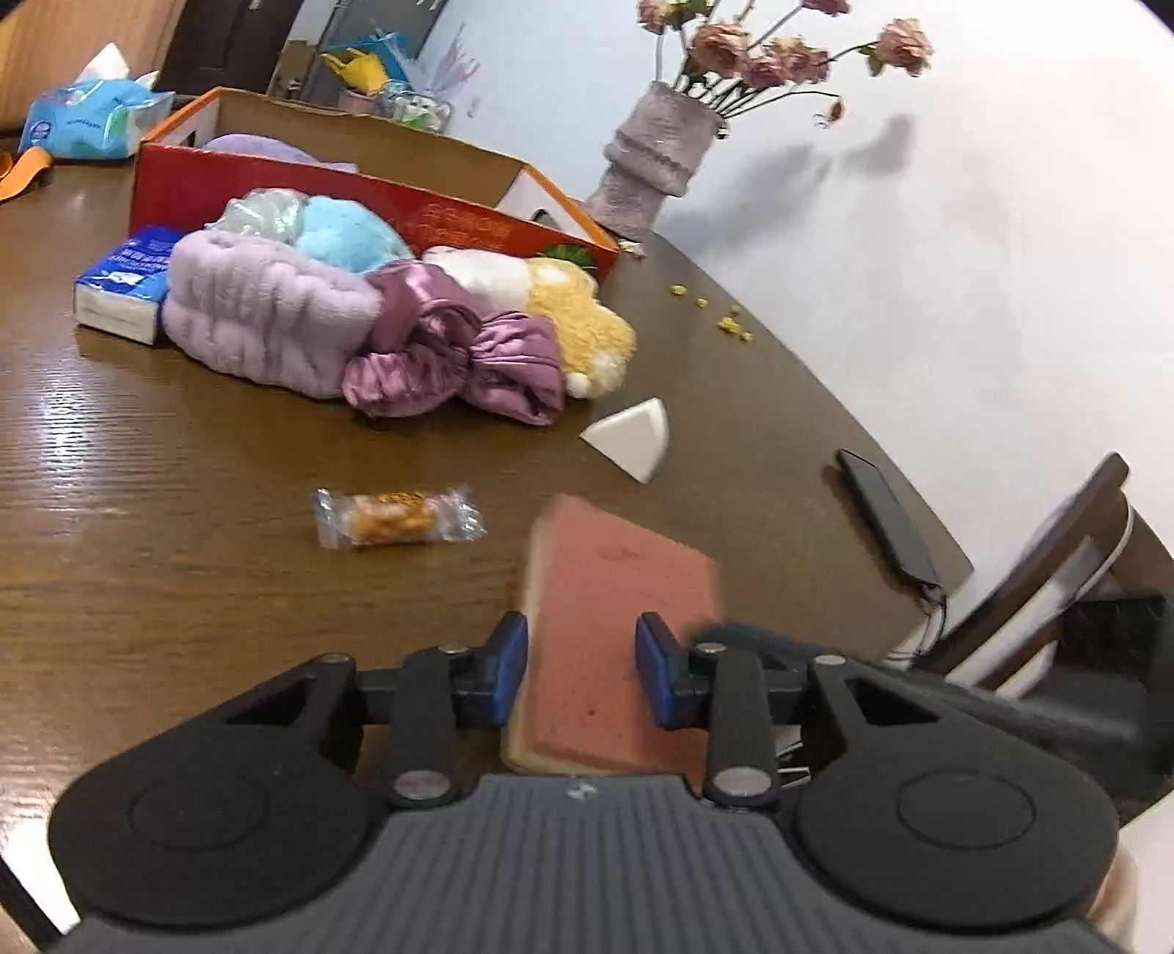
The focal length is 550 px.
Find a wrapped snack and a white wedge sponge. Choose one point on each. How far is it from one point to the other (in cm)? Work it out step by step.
Wrapped snack: at (395, 514), depth ≈ 18.4 cm
White wedge sponge: at (631, 441), depth ≈ 29.5 cm
Difference in the image plane ≈ 9.7 cm
Depth difference = 29.5 - 18.4 = 11.1 cm
Total distance = sqrt(difference in the image plane^2 + depth difference^2) = sqrt(9.7^2 + 11.1^2) = 14.7 cm
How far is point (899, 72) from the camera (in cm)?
55.0
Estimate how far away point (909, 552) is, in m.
0.420
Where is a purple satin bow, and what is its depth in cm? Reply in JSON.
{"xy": [454, 360], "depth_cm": 24.1}
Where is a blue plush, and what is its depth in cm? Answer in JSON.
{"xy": [344, 235], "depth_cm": 22.9}
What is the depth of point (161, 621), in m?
0.124
